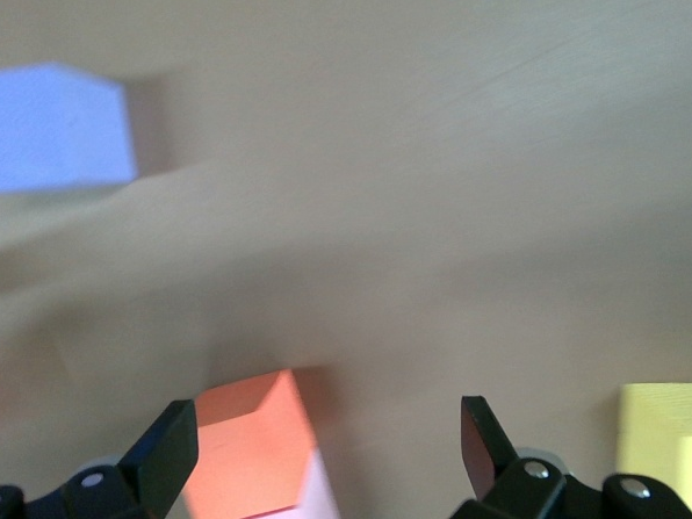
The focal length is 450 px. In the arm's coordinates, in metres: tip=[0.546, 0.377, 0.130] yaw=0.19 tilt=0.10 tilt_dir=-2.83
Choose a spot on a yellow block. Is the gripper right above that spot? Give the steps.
Yellow block: at (672, 442)
Going straight down, the gripper lands at: (360, 307)
Offset right in the picture ≈ 0.176 m
Offset up in the picture ≈ -0.064 m
Picture right, in the arm's axes = (cos(yaw), sin(yaw)) = (cos(0.19), sin(0.19)) = (0.982, 0.189)
Picture up, in the arm's axes = (-sin(yaw), cos(yaw)) = (-0.189, 0.982)
Move = offset right × picture right + offset up × picture up = 0.176 × (0.982, 0.189) + (-0.064) × (-0.189, 0.982) = (0.185, -0.030) m
Goal = tip + move = (0.546, 0.377) + (0.185, -0.030) = (0.731, 0.347) m
Length of the move = √(0.185² + (-0.030)²) = 0.187 m
Lined up (within 0.02 m)? 0.187 ≥ 0.02, so no
